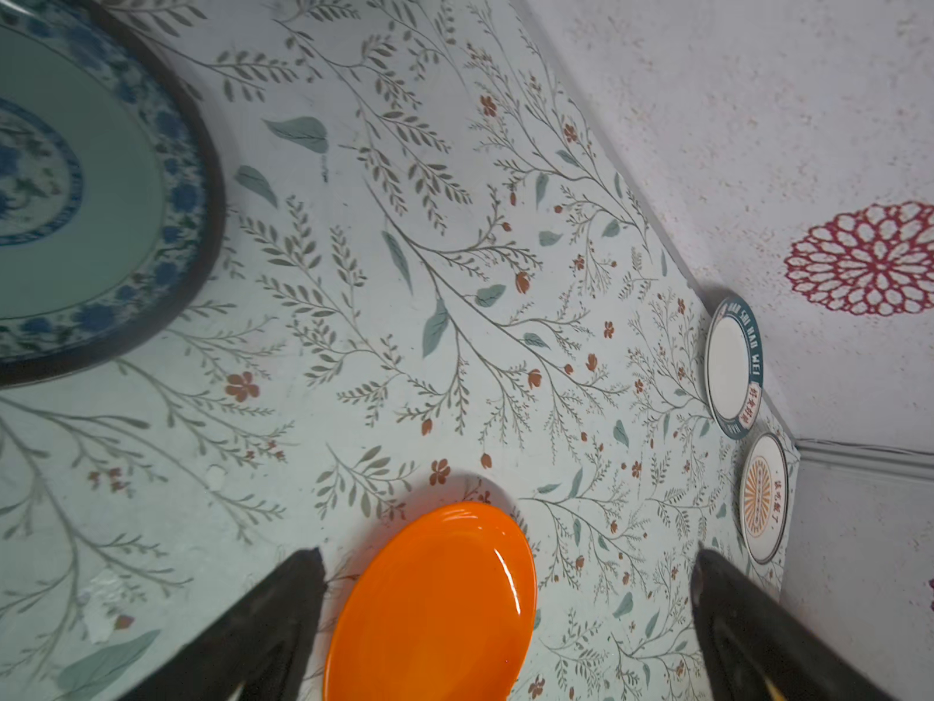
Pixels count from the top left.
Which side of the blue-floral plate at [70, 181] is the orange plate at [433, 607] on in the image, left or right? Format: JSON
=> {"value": "right"}
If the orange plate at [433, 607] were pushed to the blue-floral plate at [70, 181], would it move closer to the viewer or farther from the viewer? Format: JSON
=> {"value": "closer"}
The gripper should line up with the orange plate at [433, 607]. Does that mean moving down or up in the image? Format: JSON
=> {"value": "down"}
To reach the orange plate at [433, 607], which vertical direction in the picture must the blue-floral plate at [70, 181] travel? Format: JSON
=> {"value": "down"}
